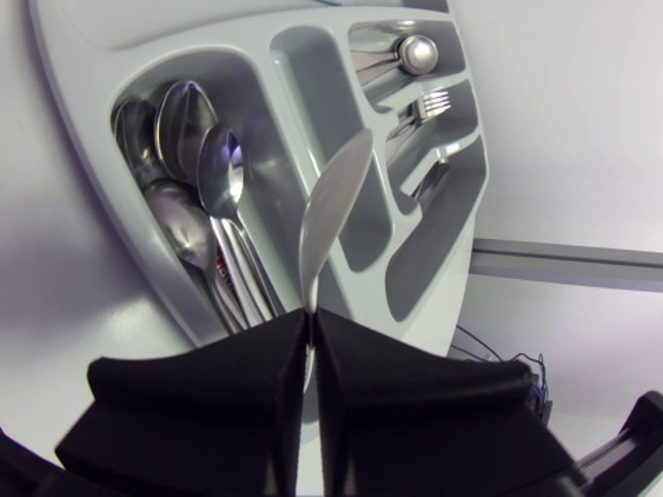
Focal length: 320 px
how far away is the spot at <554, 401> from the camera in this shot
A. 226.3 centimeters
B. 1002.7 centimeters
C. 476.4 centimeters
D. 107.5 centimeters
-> D.
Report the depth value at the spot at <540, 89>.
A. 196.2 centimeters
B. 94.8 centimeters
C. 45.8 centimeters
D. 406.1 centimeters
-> C.
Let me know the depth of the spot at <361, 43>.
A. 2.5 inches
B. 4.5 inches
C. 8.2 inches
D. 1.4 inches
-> C.
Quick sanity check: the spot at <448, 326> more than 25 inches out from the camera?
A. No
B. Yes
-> A.
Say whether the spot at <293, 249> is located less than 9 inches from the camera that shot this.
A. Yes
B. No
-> A.
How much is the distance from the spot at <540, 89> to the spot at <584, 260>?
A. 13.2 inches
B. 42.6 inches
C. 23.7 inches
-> A.
